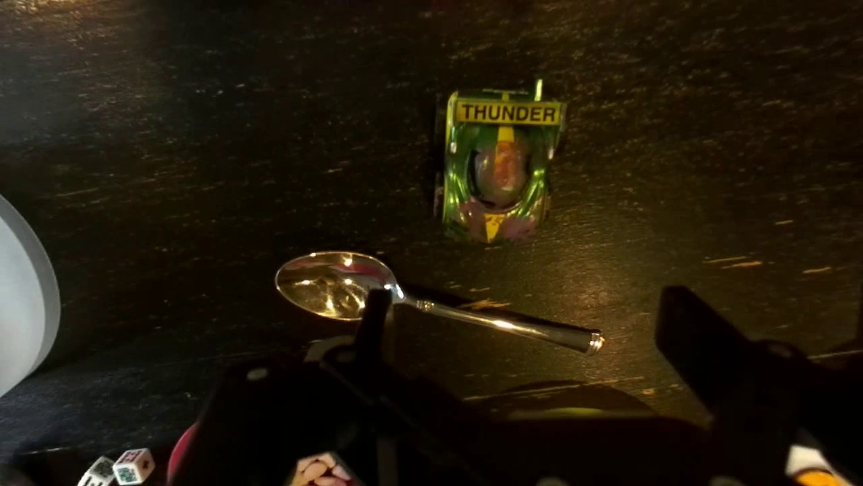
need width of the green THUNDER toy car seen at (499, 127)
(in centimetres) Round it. 5 cm
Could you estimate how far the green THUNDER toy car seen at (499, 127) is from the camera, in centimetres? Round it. 23 cm
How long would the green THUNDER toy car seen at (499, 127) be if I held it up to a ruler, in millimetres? 72 mm
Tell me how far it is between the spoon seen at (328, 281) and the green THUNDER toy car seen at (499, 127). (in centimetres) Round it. 12 cm
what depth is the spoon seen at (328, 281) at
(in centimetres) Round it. 28 cm
